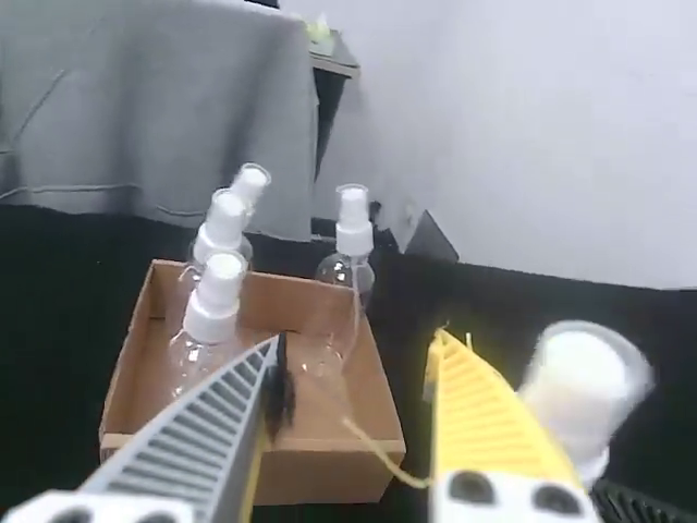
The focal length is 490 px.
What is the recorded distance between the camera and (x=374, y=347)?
1.152 ft

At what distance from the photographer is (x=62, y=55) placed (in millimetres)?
499

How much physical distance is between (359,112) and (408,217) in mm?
431

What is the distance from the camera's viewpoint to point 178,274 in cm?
34.5

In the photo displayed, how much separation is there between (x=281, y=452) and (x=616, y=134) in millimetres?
788

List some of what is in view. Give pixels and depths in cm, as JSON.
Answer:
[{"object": "open-topped brown cardboard box", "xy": [317, 474], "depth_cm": 26.9}]

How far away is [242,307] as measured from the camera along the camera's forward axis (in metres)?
0.37

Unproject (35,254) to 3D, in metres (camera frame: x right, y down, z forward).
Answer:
(-0.260, -0.001, 0.430)

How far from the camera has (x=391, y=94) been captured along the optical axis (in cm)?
138.9

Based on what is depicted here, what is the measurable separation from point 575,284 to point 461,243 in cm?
52.0

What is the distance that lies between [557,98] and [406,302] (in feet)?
1.98

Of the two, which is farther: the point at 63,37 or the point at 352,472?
the point at 63,37

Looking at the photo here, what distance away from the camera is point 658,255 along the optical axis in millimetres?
748

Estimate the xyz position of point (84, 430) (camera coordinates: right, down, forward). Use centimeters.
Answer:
(-15.3, 10.7, 30.2)

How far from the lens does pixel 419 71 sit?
1.27m

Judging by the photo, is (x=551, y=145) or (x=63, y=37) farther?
(x=551, y=145)

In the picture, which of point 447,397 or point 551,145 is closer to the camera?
point 447,397

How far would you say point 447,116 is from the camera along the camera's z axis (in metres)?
1.18
